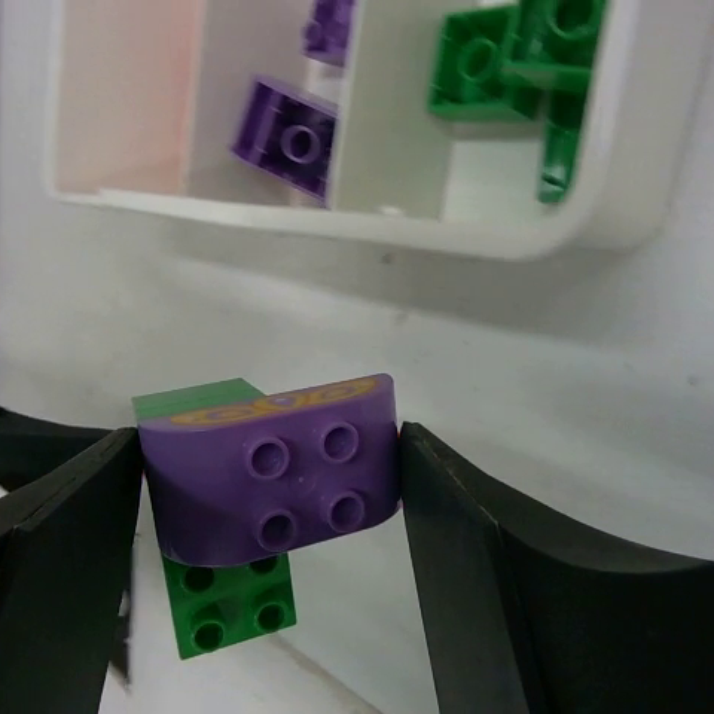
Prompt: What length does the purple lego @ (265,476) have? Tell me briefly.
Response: Estimated 5.7 centimeters.

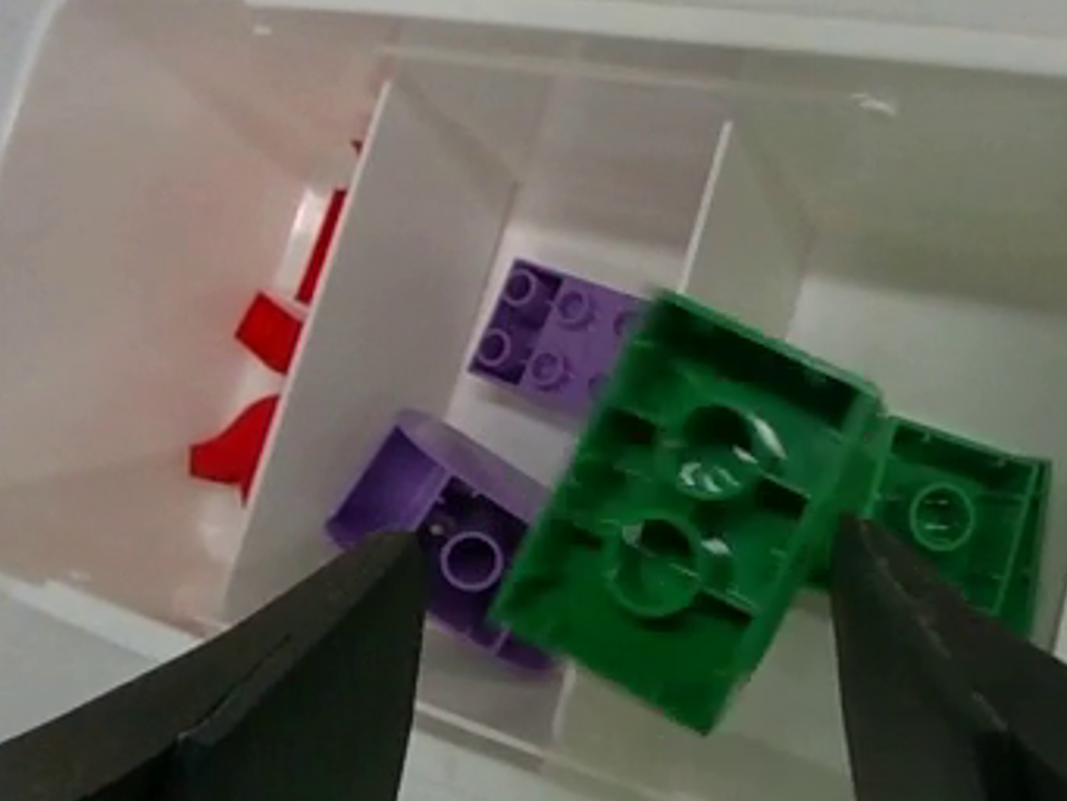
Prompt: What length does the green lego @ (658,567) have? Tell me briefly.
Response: Estimated 5.8 centimeters.

